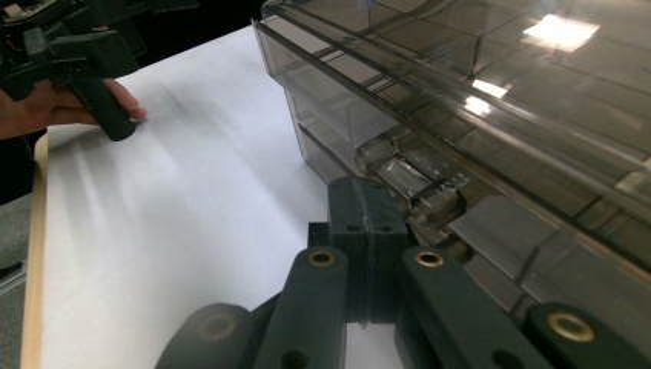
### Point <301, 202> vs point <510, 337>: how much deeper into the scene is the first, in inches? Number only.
6.4

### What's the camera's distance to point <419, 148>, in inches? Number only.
3.2

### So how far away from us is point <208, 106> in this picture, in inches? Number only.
12.2

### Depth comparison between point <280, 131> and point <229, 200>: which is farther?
point <280, 131>

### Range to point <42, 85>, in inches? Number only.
10.8

